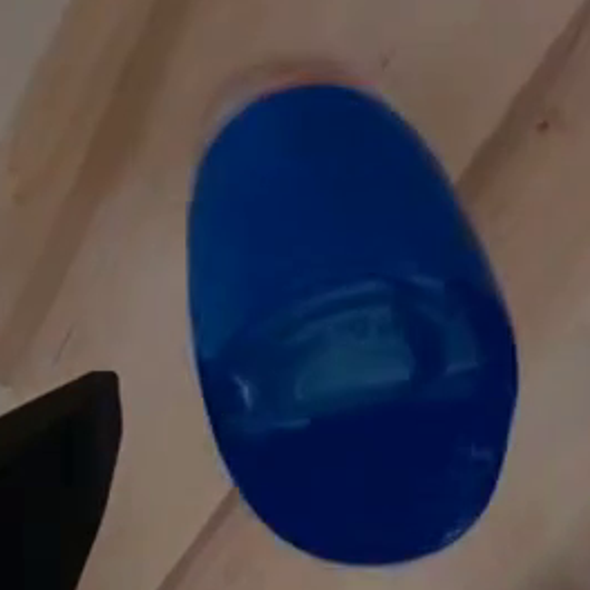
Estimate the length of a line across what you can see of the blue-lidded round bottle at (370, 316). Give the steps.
True size ~ 3.8 cm
Edge pixels: (197, 370), (494, 279)
Size in the image = sqrt((494 - 197)**2 + (370 - 279)**2) = 311 px
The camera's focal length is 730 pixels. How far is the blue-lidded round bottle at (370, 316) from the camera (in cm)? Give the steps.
Distance from the camera = focal length * true size / size in the image = 730 * 3.8 / 311 = 8.9 cm
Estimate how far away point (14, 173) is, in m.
0.165
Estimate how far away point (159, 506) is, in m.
0.204
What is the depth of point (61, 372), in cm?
18.6
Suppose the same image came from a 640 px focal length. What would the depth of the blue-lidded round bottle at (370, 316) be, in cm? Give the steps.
Distance from the camera = focal length * true size / size in the image = 640 * 3.8 / 311 = 7.8 cm
